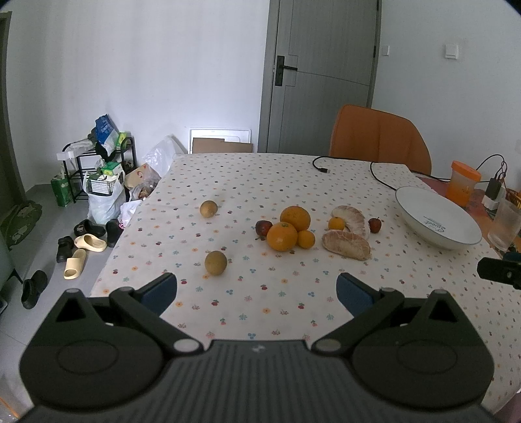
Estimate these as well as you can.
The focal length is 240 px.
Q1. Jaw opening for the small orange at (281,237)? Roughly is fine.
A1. 4 cm

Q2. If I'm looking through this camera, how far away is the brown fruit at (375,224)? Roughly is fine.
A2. 36 cm

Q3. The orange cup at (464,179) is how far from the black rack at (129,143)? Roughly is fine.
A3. 203 cm

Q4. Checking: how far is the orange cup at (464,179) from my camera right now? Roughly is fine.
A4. 48 cm

